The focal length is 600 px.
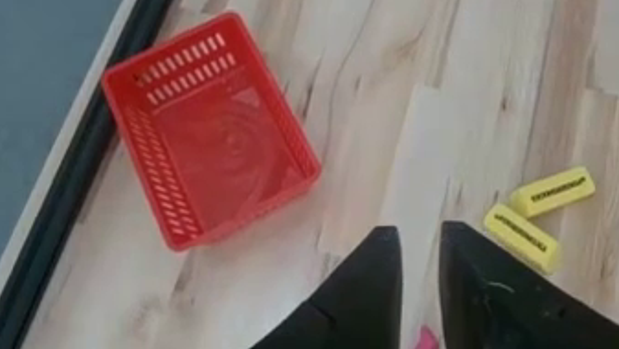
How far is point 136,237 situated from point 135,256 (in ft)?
0.046

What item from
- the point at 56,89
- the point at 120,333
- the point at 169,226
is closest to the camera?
the point at 169,226

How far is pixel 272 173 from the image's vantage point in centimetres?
47.8

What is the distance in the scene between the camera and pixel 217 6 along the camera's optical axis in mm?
535

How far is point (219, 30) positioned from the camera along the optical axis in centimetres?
46.6

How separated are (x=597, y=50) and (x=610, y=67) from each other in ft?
0.058

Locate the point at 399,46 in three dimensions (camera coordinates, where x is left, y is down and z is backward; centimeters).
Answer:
(-7.7, -10.8, -49.5)

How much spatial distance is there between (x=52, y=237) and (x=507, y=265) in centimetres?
45.6

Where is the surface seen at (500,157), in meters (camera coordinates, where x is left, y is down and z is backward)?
(-0.150, -0.014, -0.452)

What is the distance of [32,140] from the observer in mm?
1558

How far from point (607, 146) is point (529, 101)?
68 mm

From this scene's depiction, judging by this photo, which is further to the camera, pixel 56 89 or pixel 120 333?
pixel 56 89

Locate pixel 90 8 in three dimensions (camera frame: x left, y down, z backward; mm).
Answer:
(589, -453, -1653)

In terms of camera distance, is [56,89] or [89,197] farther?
[56,89]

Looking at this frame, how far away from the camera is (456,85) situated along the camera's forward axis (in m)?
0.476

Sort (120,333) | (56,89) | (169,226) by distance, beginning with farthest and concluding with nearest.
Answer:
1. (56,89)
2. (120,333)
3. (169,226)

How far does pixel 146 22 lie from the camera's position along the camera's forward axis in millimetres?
530

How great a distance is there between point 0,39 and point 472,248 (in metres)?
1.831

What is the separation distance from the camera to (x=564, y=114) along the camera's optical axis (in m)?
0.453

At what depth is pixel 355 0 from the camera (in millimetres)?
514

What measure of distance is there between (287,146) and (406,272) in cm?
13.7

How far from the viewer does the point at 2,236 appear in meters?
1.492

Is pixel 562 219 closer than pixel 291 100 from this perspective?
Yes
